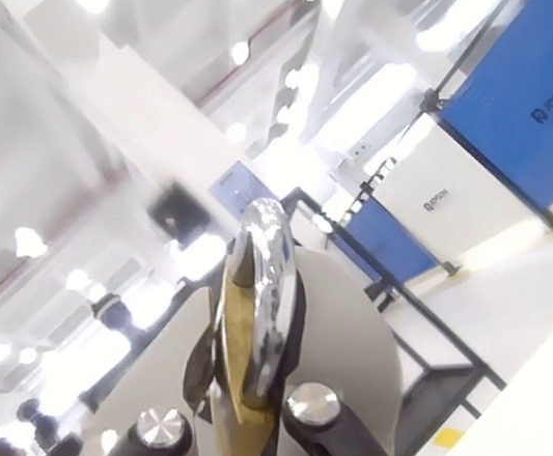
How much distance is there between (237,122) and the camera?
538.5cm

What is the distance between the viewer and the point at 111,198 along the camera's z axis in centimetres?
490.4

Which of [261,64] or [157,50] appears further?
[261,64]

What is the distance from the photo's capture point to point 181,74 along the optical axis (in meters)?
4.418

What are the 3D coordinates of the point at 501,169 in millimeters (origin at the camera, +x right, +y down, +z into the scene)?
(1439, -371, 3335)

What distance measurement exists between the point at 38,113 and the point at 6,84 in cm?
39.9

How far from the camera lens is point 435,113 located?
3.362 metres

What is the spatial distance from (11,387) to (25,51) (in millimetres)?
4034

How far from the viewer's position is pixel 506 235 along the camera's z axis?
3683mm

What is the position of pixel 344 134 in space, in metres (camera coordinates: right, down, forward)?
(0.743, -1.029, 5.792)

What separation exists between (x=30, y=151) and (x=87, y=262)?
5.334 feet

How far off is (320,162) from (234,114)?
1122mm

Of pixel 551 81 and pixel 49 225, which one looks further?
pixel 49 225

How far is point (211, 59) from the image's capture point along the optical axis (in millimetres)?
4605

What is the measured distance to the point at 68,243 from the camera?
191.92 inches

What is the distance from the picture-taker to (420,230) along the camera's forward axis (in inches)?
173.05
